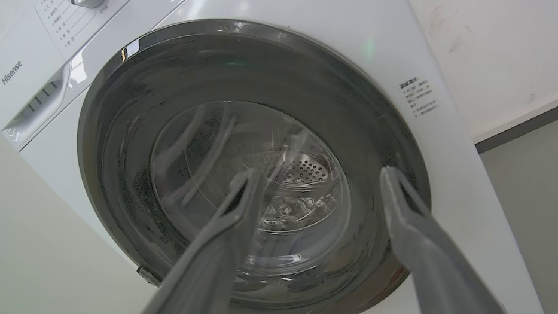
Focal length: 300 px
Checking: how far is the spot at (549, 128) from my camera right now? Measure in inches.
Its depth is about 31.1 in.
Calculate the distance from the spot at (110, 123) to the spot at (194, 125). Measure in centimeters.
The distance is about 10.1 cm.
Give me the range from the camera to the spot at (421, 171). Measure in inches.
Its depth is about 12.5 in.
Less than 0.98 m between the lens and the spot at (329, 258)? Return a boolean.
true
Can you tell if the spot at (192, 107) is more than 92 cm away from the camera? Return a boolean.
false
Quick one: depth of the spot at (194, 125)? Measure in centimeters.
43.1 cm.
